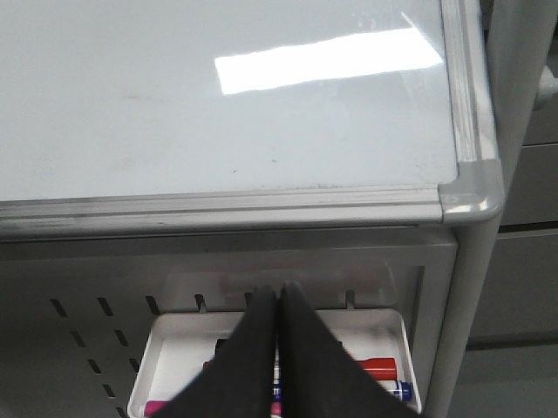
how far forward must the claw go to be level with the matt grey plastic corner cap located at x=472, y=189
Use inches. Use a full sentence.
Moving straight along its axis, the tool tip reaches the level of the matt grey plastic corner cap located at x=472, y=189 after 4.6in.

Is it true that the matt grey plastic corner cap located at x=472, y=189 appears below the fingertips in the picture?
No.

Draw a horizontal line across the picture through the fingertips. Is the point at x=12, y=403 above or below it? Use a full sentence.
In the picture, the point at x=12, y=403 is below the fingertips.

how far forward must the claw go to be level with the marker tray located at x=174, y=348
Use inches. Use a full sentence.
Moving straight along its axis, the tool tip reaches the level of the marker tray located at x=174, y=348 after 7.3in.

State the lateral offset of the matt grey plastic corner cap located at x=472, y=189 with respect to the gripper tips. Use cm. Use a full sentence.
The arm's lateral step to align the jaws with the matt grey plastic corner cap located at x=472, y=189 is 10.2cm right.

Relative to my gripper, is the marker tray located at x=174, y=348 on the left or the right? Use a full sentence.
In the photo, the marker tray located at x=174, y=348 is found to the left of the gripper.

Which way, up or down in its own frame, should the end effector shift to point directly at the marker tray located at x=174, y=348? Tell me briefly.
The gripper should go down.

